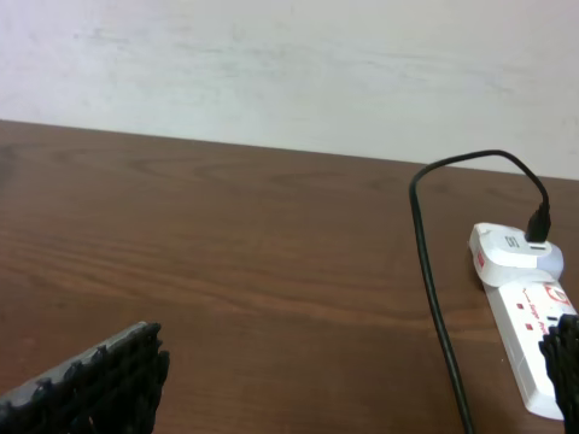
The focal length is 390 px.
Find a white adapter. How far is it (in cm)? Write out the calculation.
Pixel: (519, 265)
Edges: (499, 328), (570, 303)
Size in the image = sqrt((570 - 499)^2 + (328 - 303)^2) = 75 px
Actual size: about 6.5 cm
Distance from the camera = focal length * actual size / size in the image = 390 * 6.5 / 75 = 33.8 cm
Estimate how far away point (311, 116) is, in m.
0.594
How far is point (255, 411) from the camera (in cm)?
25.2
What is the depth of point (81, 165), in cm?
53.0
